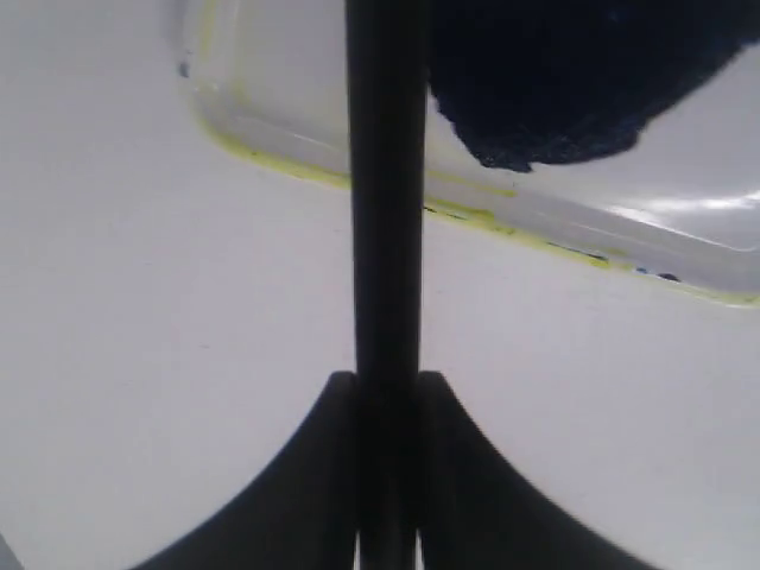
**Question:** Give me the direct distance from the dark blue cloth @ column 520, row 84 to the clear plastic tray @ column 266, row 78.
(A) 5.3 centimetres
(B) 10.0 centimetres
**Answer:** (B)

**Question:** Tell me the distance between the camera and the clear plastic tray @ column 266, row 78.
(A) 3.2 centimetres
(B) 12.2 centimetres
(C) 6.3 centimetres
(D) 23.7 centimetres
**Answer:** (D)

